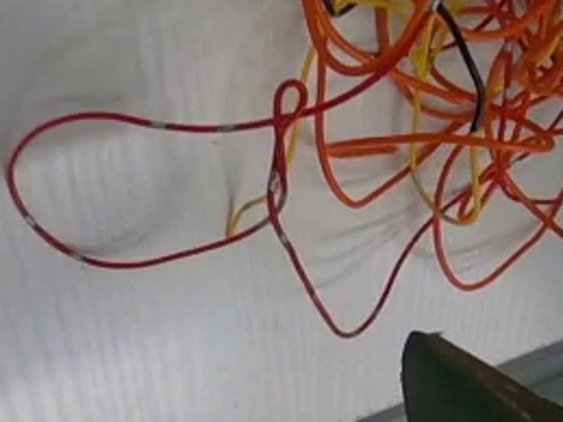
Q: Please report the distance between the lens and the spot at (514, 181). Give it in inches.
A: About 9.7 in
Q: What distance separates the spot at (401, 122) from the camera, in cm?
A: About 21.8 cm
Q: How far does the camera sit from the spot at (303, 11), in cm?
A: About 19.2 cm
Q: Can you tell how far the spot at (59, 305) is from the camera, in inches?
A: About 7.6 in
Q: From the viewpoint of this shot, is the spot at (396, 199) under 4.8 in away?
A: Nope
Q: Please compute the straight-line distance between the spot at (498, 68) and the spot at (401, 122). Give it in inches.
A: About 1.1 in
